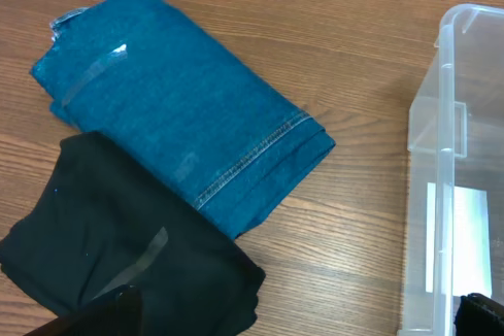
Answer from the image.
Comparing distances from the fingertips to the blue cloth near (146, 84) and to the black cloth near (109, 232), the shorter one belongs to the black cloth.
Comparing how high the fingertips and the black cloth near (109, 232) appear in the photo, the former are lower.
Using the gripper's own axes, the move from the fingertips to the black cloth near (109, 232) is 7.1 inches left, 4.1 inches down and 7.5 inches forward.
